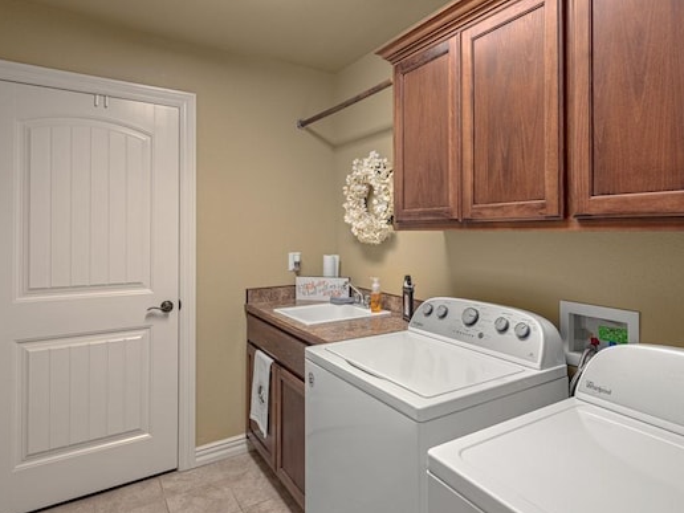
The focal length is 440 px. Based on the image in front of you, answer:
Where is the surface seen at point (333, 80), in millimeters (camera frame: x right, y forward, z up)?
(-53, 2985, 1181)

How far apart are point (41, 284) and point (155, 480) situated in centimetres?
119

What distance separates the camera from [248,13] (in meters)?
2.20

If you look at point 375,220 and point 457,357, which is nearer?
point 457,357

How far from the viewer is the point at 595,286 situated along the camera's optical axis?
1456 mm

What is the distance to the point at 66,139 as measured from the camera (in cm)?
225

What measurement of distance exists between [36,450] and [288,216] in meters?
1.77

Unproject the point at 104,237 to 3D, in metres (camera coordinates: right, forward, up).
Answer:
(-1.21, 2.34, 0.09)

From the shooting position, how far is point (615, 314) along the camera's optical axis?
54.6 inches

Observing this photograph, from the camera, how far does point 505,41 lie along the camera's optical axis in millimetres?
1321

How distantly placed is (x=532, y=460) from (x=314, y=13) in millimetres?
2124

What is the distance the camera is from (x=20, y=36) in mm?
2153

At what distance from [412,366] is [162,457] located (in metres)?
1.80

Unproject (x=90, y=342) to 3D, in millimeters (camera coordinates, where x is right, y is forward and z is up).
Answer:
(-1281, 2338, -442)

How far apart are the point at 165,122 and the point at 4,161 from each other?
0.74m

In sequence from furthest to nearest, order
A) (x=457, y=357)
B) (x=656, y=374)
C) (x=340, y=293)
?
(x=340, y=293) → (x=457, y=357) → (x=656, y=374)

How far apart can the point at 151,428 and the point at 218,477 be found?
0.45 meters

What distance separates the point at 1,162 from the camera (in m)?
2.12

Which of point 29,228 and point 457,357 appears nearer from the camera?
point 457,357

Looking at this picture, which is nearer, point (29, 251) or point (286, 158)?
point (29, 251)

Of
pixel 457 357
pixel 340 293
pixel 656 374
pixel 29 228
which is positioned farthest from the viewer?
pixel 340 293

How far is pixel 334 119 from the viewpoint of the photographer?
296 centimetres

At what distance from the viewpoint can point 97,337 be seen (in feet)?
7.72
